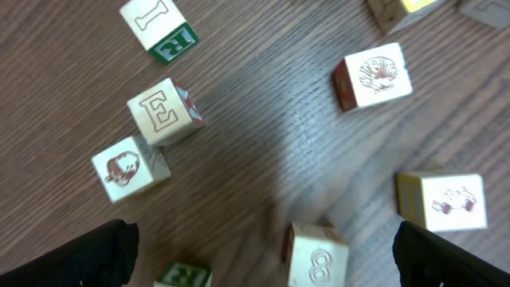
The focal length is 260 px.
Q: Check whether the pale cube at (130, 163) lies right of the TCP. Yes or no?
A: No
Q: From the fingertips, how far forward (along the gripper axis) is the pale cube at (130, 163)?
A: Something like 2.3 inches.
